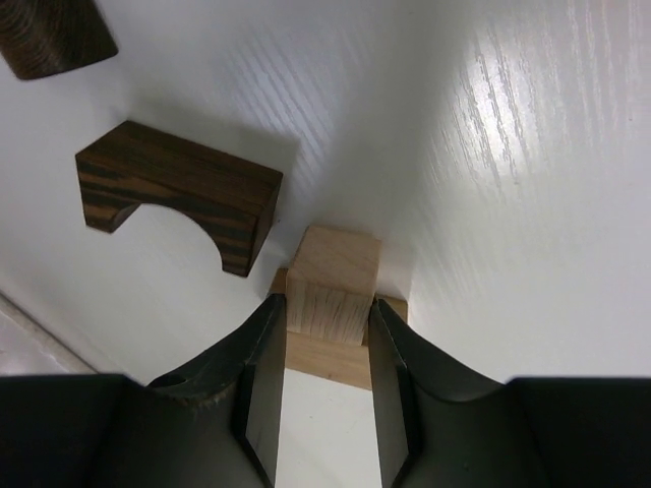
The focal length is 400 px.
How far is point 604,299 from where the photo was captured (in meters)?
0.158

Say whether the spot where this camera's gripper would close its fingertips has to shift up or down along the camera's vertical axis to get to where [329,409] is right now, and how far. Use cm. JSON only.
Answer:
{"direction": "down", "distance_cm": 7.7}

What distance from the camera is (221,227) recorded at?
0.128 meters

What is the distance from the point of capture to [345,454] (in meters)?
0.282

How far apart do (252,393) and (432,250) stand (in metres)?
0.098

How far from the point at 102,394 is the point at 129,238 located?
162 millimetres

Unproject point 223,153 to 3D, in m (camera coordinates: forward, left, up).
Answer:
(0.143, 0.039, 0.034)

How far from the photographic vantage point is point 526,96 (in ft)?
0.380

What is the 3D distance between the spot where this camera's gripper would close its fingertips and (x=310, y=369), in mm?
34

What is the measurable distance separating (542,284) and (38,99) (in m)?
0.202

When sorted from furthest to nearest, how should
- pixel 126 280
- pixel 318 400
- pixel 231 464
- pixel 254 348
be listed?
1. pixel 318 400
2. pixel 126 280
3. pixel 254 348
4. pixel 231 464

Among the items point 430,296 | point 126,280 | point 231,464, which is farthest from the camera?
point 126,280

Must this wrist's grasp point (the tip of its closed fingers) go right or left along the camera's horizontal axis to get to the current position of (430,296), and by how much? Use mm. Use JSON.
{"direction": "right", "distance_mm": 45}

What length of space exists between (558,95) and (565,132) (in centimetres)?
1.2

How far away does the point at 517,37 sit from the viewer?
0.351 feet

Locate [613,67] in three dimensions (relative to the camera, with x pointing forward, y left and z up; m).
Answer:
(0.108, -0.076, 0.049)

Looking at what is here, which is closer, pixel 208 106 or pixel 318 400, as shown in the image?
pixel 208 106

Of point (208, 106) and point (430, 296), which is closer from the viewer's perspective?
point (208, 106)

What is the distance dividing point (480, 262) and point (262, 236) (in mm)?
85

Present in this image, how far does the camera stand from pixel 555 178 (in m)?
0.130

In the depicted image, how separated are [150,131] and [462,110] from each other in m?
0.105

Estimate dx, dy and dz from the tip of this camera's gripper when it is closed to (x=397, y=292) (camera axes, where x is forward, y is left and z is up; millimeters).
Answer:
(25, -31, 3)

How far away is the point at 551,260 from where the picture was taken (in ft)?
0.494

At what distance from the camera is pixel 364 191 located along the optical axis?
0.145 metres

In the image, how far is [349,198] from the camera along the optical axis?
148 millimetres

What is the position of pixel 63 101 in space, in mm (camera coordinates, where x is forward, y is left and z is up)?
(141, 96, 53)
